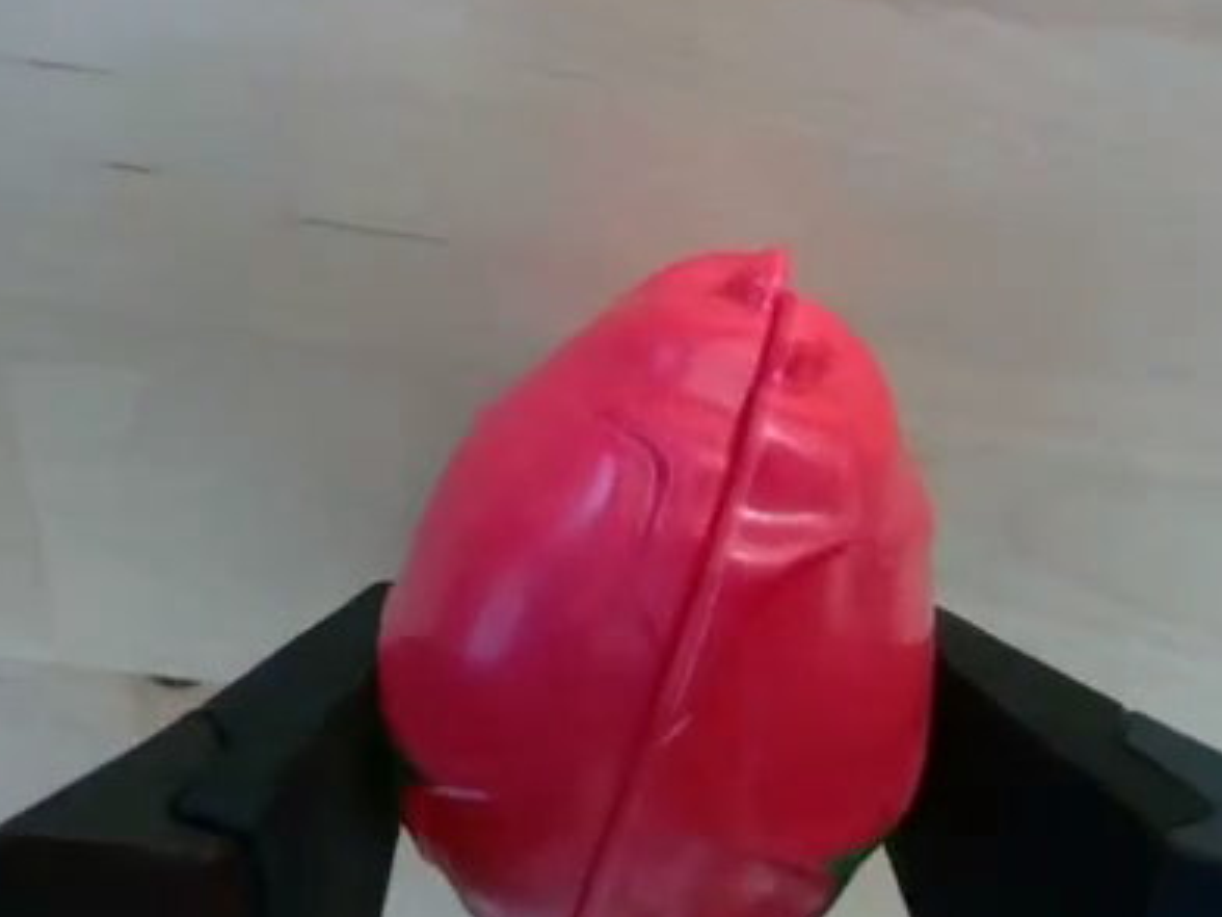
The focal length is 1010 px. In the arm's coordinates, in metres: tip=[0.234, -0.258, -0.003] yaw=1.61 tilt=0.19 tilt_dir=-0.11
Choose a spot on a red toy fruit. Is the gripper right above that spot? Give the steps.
Red toy fruit: pixel (662, 665)
Where the gripper would land: (649, 634)
Gap right in the picture ≈ -0.001 m
Gap up in the picture ≈ 0.022 m, after correcting for the viewing angle (in raw pixels, the point is below the landing spot)
Picture right, in the arm's axes = (cos(yaw), sin(yaw)) = (cos(1.61), sin(1.61)) = (-0.039, 0.999)
Picture up, in the arm's axes = (-sin(yaw), cos(yaw)) = (-0.999, -0.039)
Move = gap right × picture right + gap up × picture up = -0.001 × (-0.039, 0.999) + 0.022 × (-0.999, -0.039) = (-0.022, -0.002) m
Goal = tip + move = (0.234, -0.258) + (-0.022, -0.002) = (0.212, -0.260) m
Distance to move = √((-0.022)² + (-0.002)²) = 0.022 m
Lined up (within 0.02 m)? 0.022 ≥ 0.02, so no
